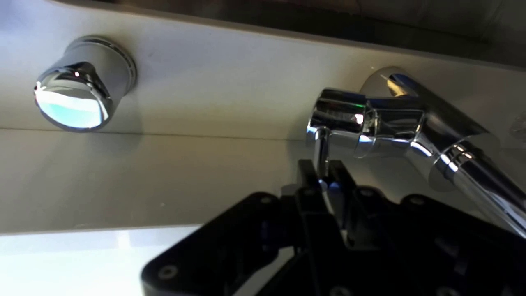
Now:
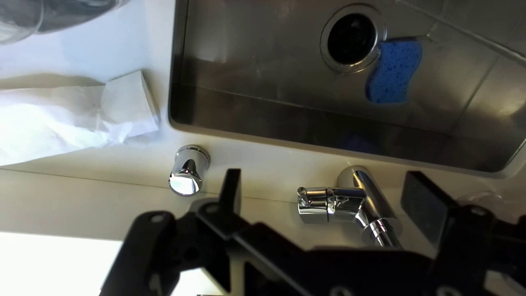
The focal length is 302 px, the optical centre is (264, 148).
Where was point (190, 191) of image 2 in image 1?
[94, 123]
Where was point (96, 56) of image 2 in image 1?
out of view
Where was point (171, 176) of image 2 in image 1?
[38, 89]
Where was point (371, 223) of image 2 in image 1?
[445, 151]
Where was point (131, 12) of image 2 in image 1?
out of view
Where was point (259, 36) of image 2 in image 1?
out of view
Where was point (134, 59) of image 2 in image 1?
out of view
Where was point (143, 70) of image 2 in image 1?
out of view
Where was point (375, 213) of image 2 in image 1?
[447, 130]
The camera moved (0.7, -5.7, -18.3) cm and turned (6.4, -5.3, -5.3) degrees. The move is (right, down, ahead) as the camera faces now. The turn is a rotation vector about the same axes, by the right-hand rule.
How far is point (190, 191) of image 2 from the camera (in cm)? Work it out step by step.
Same point in image 1: (94, 123)
Lens distortion: small
Without the rotation = (94, 123) rotated by (-6.4, 5.3, 5.3) degrees = (131, 144)
Shift in x = 131 - 190 = -59 px
Pixels from centre = 131 - 264 = -133 px
Depth = (focal length · move right - pixels from centre · move ahead) / shift = (302 · 0.7 - (-133) · (-18.3)) / (-59) = (211.4 - 2433.9) / (-59) = -2222.5 / (-59) = 37.7 cm
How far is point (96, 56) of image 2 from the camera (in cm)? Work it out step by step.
Same point in image 1: out of view, so can't triangulate
Estimated depth ≈ 33.3 cm
